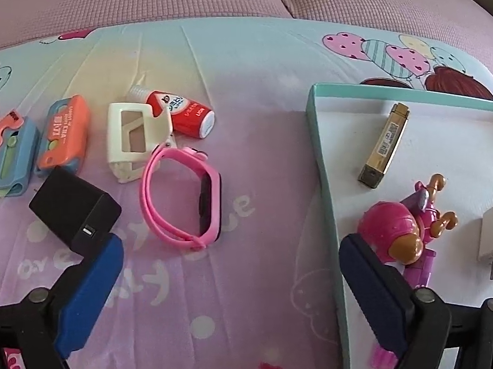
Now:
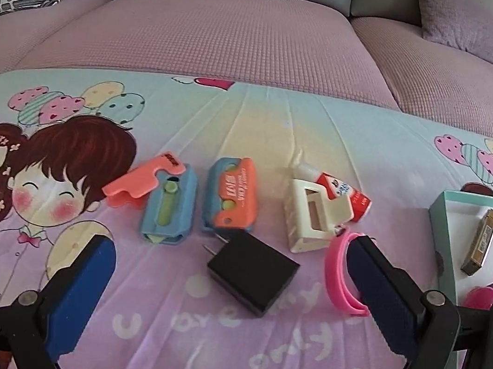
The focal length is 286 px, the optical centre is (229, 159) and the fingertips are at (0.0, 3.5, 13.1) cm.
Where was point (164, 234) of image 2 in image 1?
[5, 186]
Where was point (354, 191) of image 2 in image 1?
[189, 104]
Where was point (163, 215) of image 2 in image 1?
[5, 169]
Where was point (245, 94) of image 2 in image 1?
[100, 36]
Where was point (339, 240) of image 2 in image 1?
[147, 158]
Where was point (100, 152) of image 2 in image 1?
out of view
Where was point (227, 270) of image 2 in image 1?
[42, 208]
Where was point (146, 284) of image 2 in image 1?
out of view
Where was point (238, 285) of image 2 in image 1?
[48, 223]
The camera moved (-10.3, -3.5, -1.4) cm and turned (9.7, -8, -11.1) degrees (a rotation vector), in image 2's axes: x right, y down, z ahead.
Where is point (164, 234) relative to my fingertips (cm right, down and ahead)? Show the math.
Same point in image 1: (5, 186)
Lens distortion: too large to triangulate
Depth by eye ≈ 19.8 cm
Right of the camera ≈ -4.7 cm
Down from the camera ≈ 5.5 cm
From the fingertips = (right, down, depth) - fingertips = (-4.7, 5.5, 19.8) - (0.0, 3.5, 13.1) = (-4.7, 2.0, 6.7) cm
Between the fingers? no
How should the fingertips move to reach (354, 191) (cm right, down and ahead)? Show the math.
Same point in image 1: (189, 104)
Lens distortion: too large to triangulate
Depth by eye ≈ 22.7 cm
Right of the camera ≈ 10.7 cm
Down from the camera ≈ 2.8 cm
From the fingertips = (right, down, depth) - fingertips = (10.7, 2.8, 22.7) - (0.0, 3.5, 13.1) = (10.7, -0.7, 9.6) cm
Between the fingers? no
